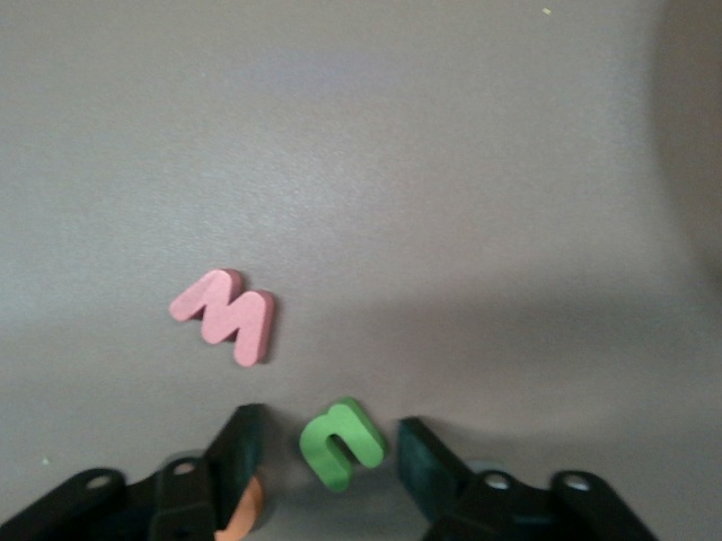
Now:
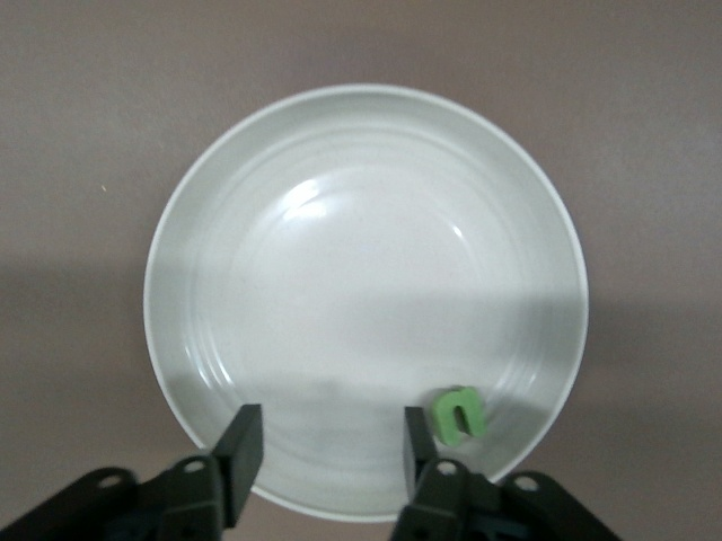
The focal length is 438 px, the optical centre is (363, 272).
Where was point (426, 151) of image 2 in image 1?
out of view
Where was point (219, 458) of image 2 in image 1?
on the gripper
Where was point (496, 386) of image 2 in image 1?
out of view
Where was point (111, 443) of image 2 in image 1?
[661, 423]
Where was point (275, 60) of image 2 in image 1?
out of view
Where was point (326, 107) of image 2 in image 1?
out of view
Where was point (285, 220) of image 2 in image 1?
out of view
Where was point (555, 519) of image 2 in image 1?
on the gripper
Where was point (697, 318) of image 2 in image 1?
out of view
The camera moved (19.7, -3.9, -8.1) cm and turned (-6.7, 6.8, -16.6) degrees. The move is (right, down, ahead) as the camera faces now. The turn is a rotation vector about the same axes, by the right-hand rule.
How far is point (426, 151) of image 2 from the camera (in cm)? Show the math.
In image 1: out of view, so can't triangulate
Depth ≈ 19.7 cm
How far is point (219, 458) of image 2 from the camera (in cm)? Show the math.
In image 1: it moves with the camera, so can't triangulate
Depth ≈ 12.2 cm
